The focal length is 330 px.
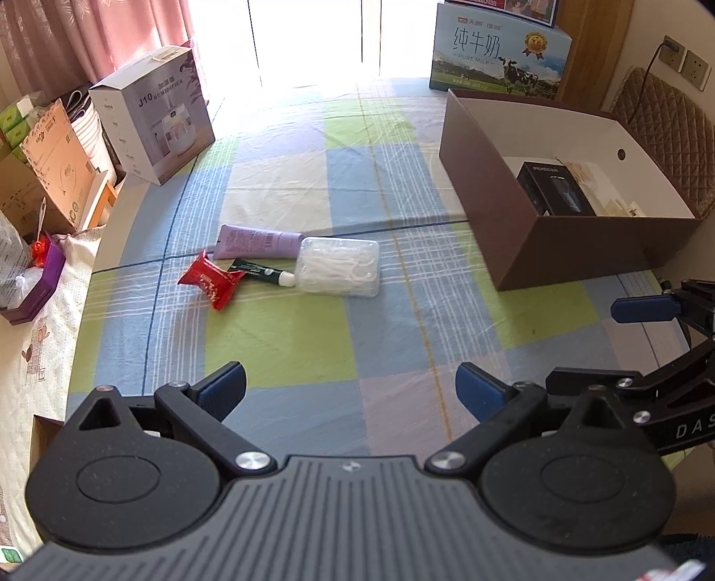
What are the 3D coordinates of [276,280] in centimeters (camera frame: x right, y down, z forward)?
(-7.8, -0.4, 34.7)

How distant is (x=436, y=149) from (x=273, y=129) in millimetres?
278

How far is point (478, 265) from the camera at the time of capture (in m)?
0.366

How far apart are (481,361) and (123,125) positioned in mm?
555

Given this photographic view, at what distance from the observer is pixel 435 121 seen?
0.536m

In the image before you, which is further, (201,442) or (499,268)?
(499,268)

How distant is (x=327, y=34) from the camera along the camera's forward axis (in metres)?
1.336

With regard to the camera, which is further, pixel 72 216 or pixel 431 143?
pixel 72 216

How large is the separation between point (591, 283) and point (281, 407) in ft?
1.285

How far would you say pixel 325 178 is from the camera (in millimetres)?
447

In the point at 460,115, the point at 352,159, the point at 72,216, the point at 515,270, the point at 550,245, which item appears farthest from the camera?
the point at 72,216

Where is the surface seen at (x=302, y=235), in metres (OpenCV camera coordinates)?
(-0.053, -0.055, 0.365)

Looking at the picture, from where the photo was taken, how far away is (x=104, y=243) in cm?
39.4

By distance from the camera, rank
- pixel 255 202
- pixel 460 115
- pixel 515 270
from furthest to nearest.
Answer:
pixel 255 202 > pixel 460 115 > pixel 515 270

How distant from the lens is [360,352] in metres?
0.311

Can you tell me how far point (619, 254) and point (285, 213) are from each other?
421 mm

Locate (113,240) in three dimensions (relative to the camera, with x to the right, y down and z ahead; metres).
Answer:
(-0.349, -0.066, 0.397)

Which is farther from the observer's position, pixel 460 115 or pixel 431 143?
pixel 431 143

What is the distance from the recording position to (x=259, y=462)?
0.061 meters

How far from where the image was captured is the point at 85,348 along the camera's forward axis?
0.306 metres

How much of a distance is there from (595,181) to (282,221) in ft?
1.746

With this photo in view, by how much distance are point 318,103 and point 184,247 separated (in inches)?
15.29

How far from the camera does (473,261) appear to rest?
369mm
